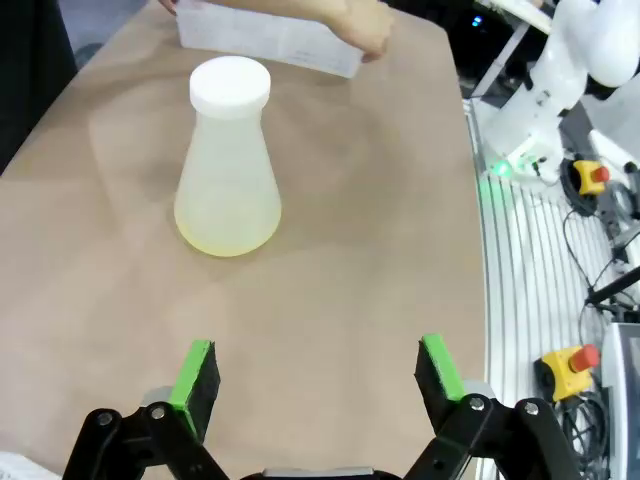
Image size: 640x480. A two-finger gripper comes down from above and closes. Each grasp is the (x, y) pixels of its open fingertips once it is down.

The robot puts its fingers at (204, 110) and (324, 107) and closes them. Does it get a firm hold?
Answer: No

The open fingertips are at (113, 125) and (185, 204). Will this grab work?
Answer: No

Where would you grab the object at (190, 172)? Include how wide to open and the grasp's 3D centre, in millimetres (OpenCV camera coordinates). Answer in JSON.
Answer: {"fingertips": [[174, 124], [281, 125]], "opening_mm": 72, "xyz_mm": [-60, -81, 227]}

